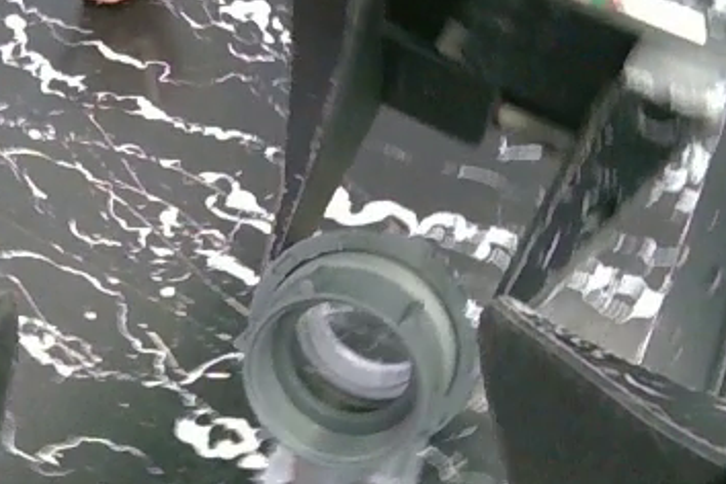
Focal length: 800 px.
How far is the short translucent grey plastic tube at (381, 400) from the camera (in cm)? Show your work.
True span ≈ 6.0 cm
Edge pixels: (253, 409), (468, 395)
Apparent span = √((468 − 253)² + (409 − 395)²) = 215 px
Depth = focal length × true span / apparent span = 800 × 6.0 / 215 = 22.3 cm
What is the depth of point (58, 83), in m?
0.605
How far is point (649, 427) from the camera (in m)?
0.087
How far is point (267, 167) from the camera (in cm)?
53.9
